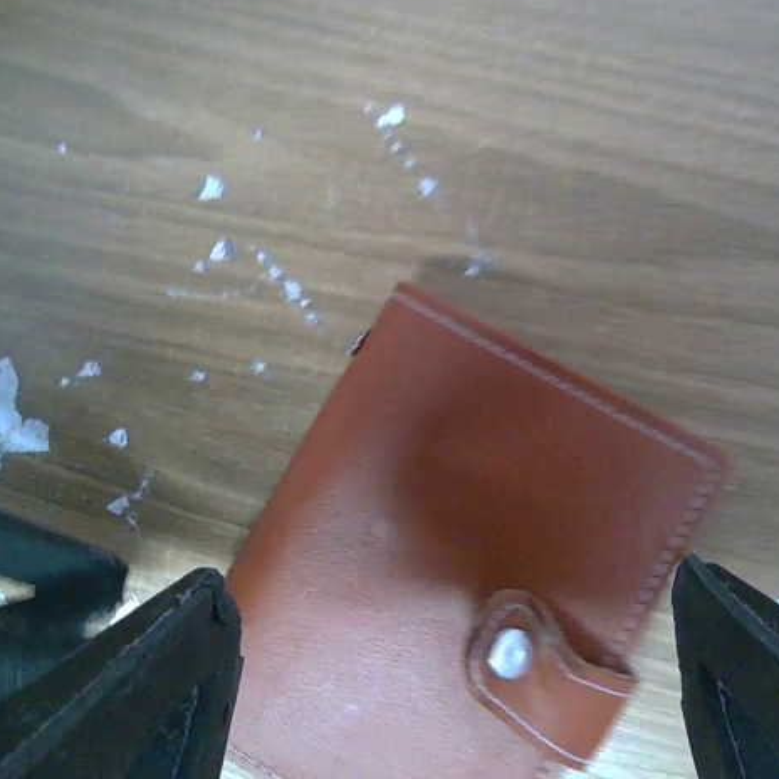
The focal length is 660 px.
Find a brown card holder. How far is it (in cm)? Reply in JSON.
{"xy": [469, 539], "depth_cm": 13.1}
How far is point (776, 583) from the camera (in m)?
0.138
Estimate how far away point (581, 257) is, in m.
0.144
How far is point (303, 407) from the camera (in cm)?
15.1
